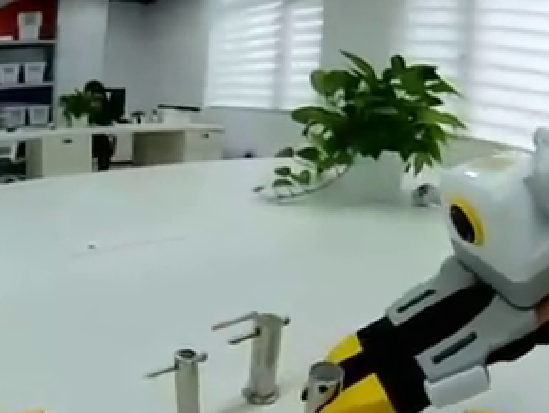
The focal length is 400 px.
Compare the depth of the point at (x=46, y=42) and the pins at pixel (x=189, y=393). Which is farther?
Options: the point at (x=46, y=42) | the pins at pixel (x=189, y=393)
the point at (x=46, y=42)

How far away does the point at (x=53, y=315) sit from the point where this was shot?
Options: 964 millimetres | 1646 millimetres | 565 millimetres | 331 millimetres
331 millimetres

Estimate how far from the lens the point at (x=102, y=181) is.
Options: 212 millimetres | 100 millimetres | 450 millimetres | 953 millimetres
953 millimetres

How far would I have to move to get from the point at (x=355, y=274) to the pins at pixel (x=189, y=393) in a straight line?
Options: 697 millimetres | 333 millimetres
333 millimetres

